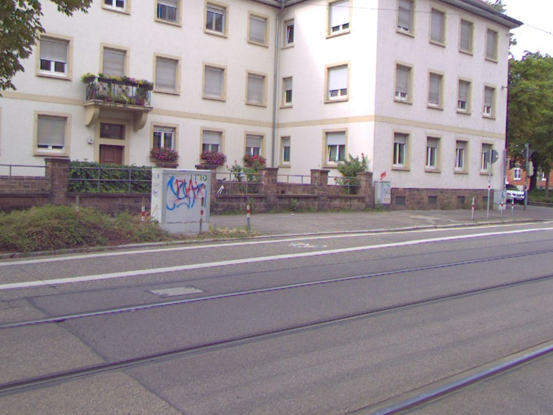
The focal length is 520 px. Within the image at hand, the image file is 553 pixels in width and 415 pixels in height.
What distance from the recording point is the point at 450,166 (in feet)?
93.2

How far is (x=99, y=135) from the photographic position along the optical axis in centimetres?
2053

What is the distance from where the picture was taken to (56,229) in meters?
9.19

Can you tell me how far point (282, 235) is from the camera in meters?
12.8

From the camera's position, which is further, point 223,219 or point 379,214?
point 379,214

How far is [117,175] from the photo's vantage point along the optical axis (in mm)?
15533

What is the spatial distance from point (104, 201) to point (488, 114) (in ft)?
77.7

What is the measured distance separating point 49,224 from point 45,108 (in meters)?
11.4

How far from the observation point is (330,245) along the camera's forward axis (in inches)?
446

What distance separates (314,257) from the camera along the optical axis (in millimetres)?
9603

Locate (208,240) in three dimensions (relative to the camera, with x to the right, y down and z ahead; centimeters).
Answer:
(-149, 70, 1123)

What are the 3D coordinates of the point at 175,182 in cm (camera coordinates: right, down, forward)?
(-240, -55, 1195)

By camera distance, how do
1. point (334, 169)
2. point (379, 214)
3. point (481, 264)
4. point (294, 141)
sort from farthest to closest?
point (294, 141)
point (334, 169)
point (379, 214)
point (481, 264)

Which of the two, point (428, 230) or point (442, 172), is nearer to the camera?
point (428, 230)

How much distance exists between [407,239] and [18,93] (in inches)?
573

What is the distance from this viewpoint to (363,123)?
23.7 metres

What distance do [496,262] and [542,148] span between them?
43.1 meters

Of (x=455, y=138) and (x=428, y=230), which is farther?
(x=455, y=138)

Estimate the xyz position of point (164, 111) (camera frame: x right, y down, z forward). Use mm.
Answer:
(-5057, -4148, 22702)

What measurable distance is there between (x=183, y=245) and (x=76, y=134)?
475 inches

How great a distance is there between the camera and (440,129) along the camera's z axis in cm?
2748

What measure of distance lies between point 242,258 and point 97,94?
13.4 meters

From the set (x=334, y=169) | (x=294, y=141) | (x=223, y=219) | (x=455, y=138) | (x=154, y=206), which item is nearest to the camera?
(x=154, y=206)
